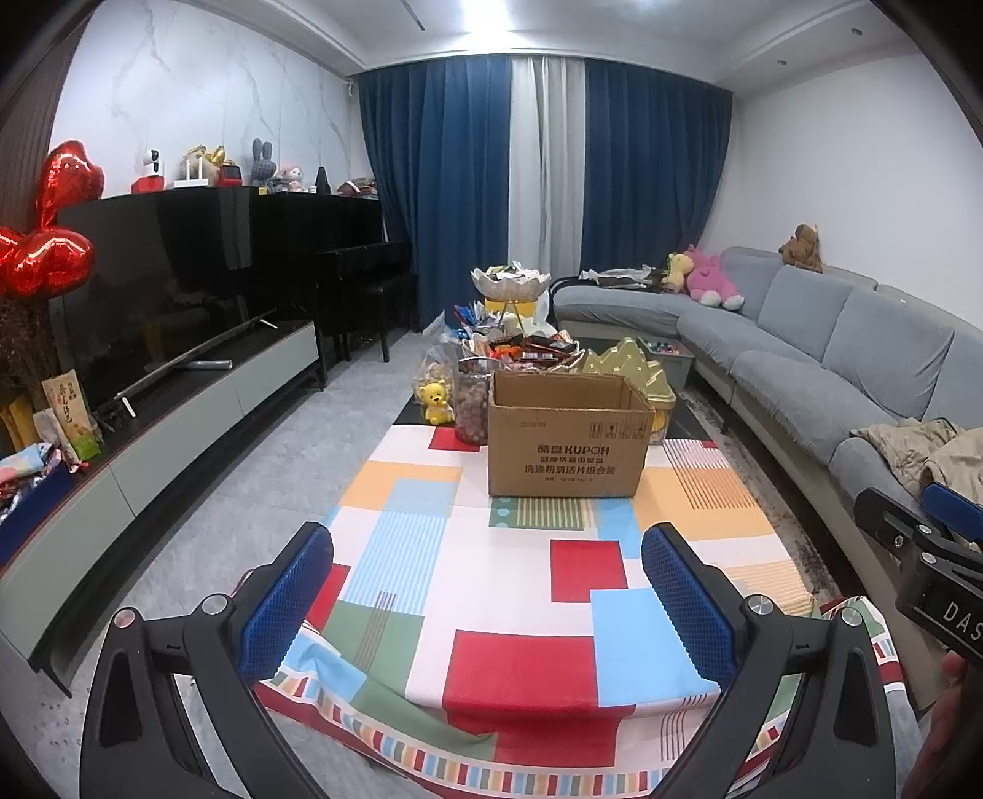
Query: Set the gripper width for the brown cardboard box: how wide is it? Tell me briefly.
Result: Edge to edge, the brown cardboard box spans 22.8 cm.
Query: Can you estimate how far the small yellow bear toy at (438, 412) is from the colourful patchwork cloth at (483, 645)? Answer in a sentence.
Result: A string stretched from the colourful patchwork cloth at (483, 645) to the small yellow bear toy at (438, 412) would measure 49.9 cm.
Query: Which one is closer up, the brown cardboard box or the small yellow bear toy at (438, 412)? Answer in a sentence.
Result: Weighing the brown cardboard box against the small yellow bear toy at (438, 412) for camera distance, the nearer is the brown cardboard box.
